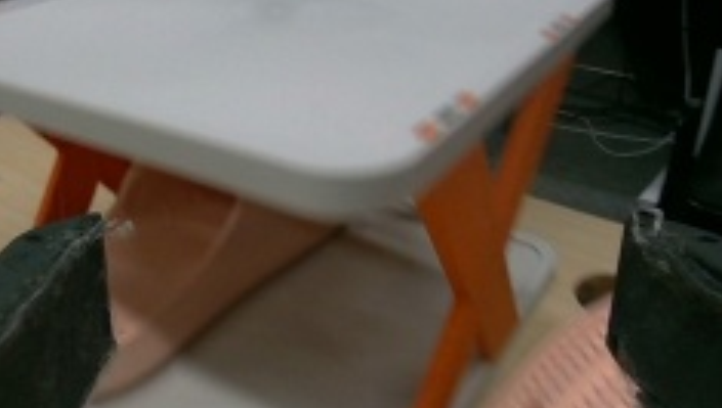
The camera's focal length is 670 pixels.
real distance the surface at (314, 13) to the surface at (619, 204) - 161.9 cm
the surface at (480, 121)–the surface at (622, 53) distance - 221.7 cm
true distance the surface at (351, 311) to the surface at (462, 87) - 18.4 cm
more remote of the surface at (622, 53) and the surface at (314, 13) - The surface at (622, 53)
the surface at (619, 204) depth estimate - 176.2 cm
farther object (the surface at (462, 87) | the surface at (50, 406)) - The surface at (462, 87)
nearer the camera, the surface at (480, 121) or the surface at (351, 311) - The surface at (480, 121)
